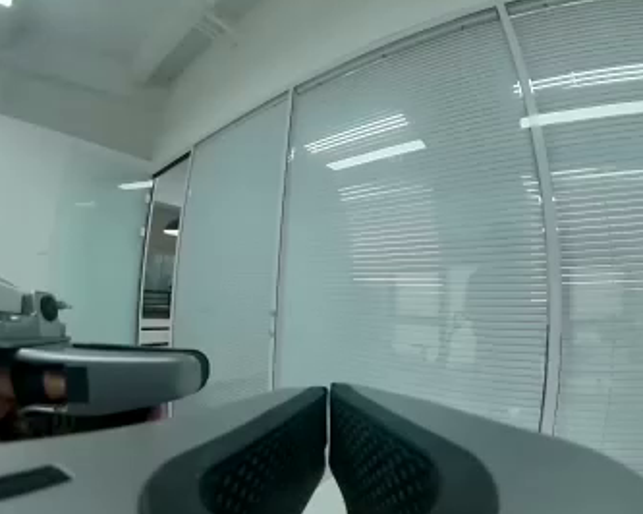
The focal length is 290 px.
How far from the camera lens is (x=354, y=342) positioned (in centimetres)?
108.5

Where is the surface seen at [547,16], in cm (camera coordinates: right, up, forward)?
(81.1, 87.8, 69.3)

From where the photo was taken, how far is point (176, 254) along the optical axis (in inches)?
81.74

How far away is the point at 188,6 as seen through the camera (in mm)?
1753

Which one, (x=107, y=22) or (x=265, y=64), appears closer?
(x=265, y=64)

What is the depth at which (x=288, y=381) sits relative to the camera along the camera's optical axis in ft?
4.185

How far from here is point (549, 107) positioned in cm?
70.5

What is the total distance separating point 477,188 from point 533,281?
0.341 meters

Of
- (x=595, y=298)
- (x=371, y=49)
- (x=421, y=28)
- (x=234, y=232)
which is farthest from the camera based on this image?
(x=234, y=232)

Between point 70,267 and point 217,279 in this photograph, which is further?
point 70,267

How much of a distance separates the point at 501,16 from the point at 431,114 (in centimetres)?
48.7

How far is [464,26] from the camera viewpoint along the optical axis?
900mm

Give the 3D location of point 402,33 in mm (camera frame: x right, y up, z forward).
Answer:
(341, 969, 1046)

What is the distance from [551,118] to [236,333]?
1.670 m

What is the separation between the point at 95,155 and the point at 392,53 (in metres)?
2.815

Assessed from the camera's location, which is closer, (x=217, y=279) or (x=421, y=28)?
(x=421, y=28)

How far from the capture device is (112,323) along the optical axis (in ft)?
8.305

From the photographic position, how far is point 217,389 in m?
1.615

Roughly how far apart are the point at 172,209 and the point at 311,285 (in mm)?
1859

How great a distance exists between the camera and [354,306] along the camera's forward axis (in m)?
1.103

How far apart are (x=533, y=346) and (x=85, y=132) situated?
3633 millimetres

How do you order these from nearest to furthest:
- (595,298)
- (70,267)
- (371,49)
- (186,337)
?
(595,298), (371,49), (186,337), (70,267)

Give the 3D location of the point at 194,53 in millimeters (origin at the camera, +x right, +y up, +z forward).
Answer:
(-1273, 1980, 2393)
